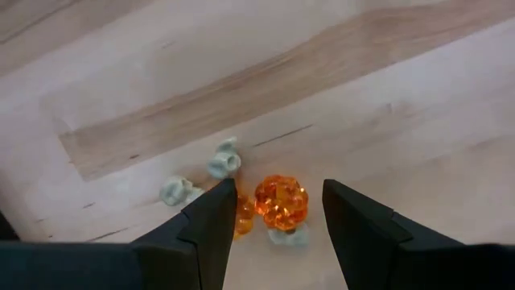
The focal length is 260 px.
1. State the gripper-frame displacement from the fingertips to the faceted translucent orange bead at <281, 200>. Use cm.
0.1 left / 0.2 down / 0.4 back
